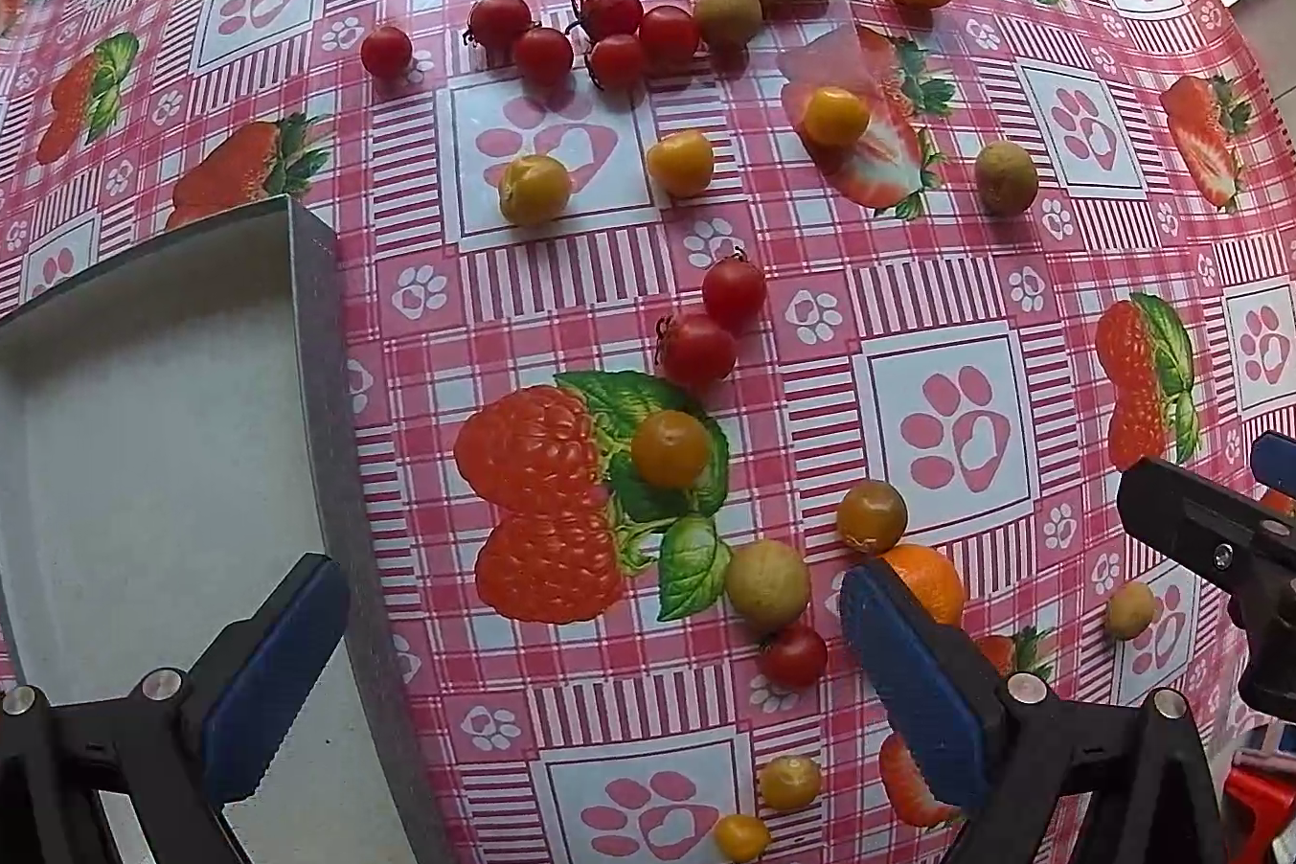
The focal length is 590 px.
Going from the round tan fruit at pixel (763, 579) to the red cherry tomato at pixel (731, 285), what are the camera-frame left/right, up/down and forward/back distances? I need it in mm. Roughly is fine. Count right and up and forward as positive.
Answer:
-7, 84, 14
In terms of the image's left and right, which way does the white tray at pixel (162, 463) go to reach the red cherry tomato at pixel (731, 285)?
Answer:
right
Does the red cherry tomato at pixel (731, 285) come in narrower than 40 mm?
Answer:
Yes
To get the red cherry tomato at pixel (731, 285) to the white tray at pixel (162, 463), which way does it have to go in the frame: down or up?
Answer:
down
